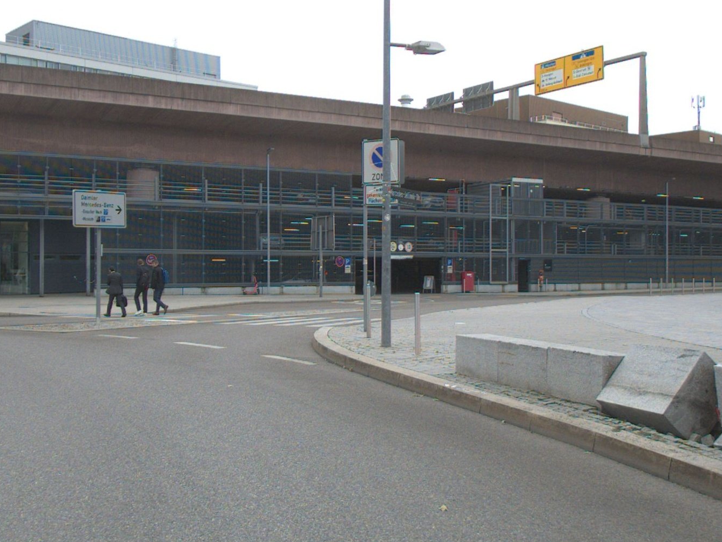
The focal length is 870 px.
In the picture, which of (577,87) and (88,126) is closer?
(88,126)

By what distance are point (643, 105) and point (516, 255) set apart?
1919 cm

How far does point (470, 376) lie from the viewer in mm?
11299

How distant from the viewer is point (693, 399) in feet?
26.0

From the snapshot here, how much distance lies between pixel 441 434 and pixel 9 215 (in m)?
40.3

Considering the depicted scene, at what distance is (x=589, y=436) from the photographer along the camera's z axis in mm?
7929

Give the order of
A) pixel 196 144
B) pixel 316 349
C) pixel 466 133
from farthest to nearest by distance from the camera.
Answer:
pixel 466 133 → pixel 196 144 → pixel 316 349

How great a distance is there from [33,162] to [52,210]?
8.52 m

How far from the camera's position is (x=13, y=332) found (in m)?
20.1

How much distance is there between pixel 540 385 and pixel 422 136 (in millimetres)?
52217

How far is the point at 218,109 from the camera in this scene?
5147cm

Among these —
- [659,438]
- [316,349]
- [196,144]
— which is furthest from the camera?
[196,144]

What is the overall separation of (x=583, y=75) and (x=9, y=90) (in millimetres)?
49681

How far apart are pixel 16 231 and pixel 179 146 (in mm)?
11586

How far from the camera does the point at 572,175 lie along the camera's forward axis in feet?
239

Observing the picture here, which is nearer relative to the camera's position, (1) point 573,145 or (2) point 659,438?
(2) point 659,438

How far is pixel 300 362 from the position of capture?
1382 centimetres

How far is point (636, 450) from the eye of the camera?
726 cm

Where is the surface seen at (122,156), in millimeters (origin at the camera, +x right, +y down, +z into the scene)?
(-14544, -6636, 52491)

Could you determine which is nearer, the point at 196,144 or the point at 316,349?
the point at 316,349

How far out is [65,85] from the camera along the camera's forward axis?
4666 centimetres

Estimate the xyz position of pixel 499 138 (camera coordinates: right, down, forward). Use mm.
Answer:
(9909, -9047, 63091)

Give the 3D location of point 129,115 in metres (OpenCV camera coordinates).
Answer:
(-13.66, -8.74, 50.75)
